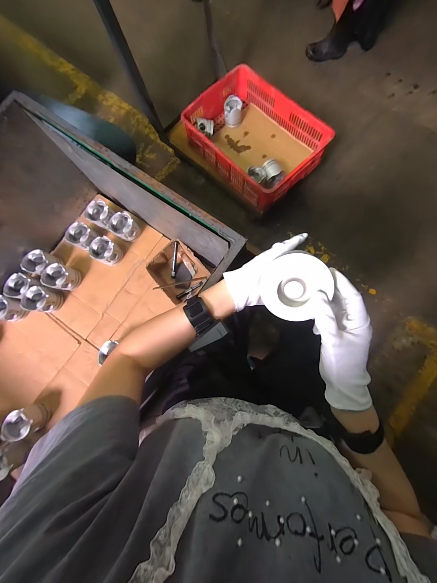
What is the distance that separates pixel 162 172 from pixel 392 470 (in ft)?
4.908

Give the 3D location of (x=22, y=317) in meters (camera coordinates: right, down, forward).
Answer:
(-0.774, 0.102, 0.812)

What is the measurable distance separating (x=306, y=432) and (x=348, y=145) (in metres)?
1.527

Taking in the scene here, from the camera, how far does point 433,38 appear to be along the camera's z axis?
1.356 metres

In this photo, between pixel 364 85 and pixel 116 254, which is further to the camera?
pixel 364 85

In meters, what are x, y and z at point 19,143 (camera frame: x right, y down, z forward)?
(-0.592, -0.439, 0.612)

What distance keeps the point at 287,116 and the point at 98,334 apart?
50.92 inches

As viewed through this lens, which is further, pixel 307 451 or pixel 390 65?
pixel 390 65

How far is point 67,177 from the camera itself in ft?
2.540

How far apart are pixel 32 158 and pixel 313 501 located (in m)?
1.040

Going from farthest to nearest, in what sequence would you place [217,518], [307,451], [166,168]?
[166,168], [307,451], [217,518]

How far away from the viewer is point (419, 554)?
22.5cm

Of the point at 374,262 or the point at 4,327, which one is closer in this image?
the point at 4,327

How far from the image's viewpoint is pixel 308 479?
22.2cm

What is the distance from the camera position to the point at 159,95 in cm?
133.2

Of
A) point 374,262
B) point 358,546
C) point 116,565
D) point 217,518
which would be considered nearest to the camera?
point 116,565

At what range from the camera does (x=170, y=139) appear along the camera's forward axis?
1083 mm

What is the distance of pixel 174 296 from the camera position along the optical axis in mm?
815

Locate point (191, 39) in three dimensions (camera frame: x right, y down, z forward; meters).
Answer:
(-0.174, -1.627, 1.332)

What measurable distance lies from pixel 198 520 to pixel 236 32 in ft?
6.823

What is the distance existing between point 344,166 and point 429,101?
2.140 ft

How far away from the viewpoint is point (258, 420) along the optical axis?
11.14 inches

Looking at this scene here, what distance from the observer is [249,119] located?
1.078m
